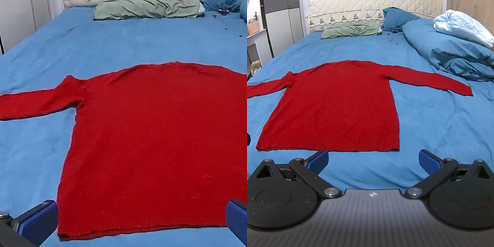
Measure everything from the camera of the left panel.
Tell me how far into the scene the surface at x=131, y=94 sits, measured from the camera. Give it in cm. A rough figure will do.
57 cm.
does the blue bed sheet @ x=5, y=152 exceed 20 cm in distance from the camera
Yep.
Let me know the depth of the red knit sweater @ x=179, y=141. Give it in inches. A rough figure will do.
17 in.
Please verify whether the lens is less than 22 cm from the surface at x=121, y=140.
Nope.
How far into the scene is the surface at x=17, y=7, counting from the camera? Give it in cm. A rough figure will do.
134 cm.
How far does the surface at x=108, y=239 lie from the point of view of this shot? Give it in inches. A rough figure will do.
12 in.
